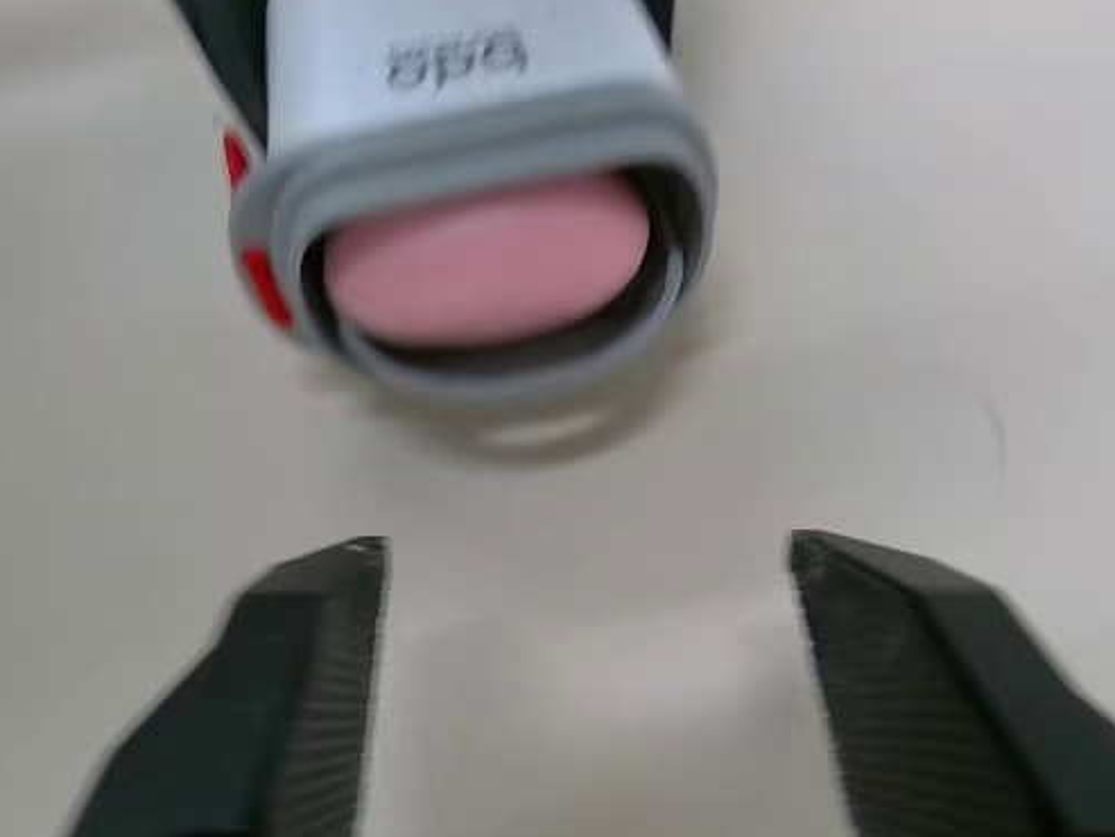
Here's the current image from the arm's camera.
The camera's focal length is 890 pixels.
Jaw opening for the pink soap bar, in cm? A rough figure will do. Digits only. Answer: 2
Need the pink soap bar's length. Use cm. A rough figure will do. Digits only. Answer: 5
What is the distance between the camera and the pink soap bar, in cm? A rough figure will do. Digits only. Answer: 12
